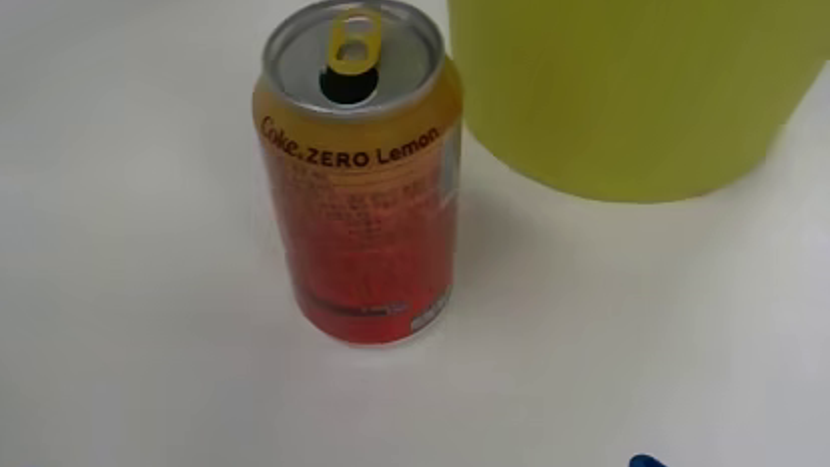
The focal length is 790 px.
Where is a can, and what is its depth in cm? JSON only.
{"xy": [357, 175], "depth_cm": 22.7}
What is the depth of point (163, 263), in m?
0.348
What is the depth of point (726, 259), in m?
0.321
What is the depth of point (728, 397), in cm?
28.4
